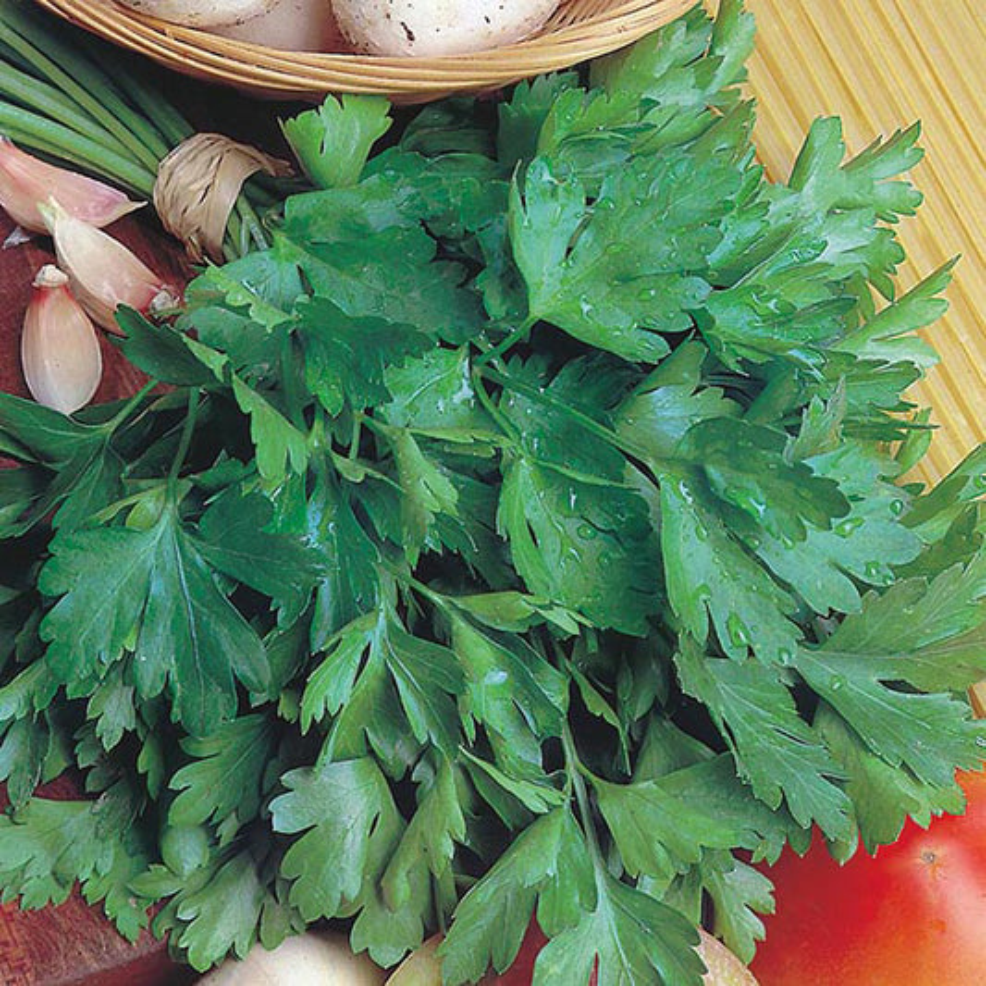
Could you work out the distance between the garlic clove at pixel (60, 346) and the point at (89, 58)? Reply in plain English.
The distance is about 66 mm.

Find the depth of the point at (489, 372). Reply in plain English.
About 394 mm from the camera.

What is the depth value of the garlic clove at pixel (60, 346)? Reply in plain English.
The depth is 440 mm.

